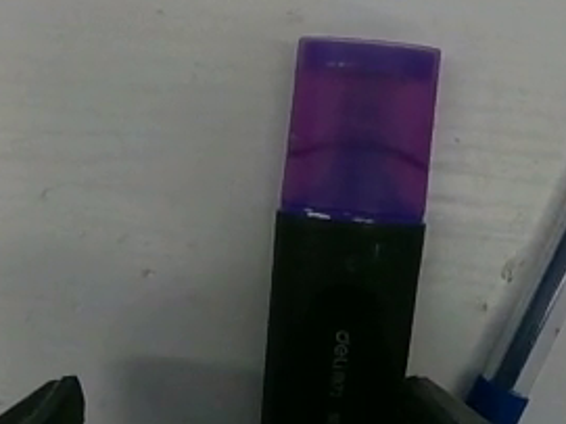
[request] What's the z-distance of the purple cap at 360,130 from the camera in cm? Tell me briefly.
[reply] 14.9 centimeters from the camera.
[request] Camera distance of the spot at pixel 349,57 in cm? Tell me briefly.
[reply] Somewhere near 15.1 centimeters.
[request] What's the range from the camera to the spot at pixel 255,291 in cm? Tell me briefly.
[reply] Approximately 16.1 centimeters.
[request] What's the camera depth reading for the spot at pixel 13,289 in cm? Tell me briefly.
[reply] About 15.9 centimeters from the camera.
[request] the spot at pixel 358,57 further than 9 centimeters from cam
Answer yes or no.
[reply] Yes.
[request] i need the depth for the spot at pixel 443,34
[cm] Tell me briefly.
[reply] The depth is 16.0 centimeters.
